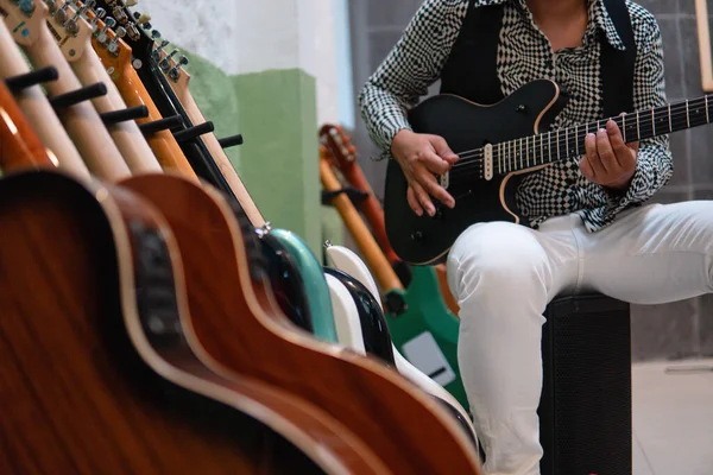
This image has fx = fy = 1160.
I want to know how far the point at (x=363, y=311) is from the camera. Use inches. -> 60.0 inches.
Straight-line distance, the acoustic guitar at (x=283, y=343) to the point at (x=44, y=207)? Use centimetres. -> 27.9 centimetres.
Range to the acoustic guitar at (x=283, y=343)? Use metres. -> 1.214 metres.
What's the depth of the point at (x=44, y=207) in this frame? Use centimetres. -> 113.5 centimetres.
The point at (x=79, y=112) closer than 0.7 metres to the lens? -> No.
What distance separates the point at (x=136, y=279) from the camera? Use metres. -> 1.147 metres.
